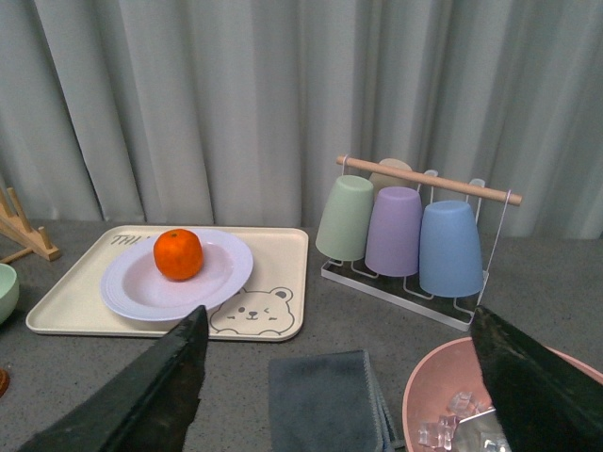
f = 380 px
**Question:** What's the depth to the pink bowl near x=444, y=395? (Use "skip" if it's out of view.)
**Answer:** The camera is 14.3 inches from the pink bowl near x=444, y=395.

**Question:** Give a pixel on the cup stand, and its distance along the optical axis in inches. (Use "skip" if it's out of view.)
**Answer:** x=401, y=298, 21.1 inches

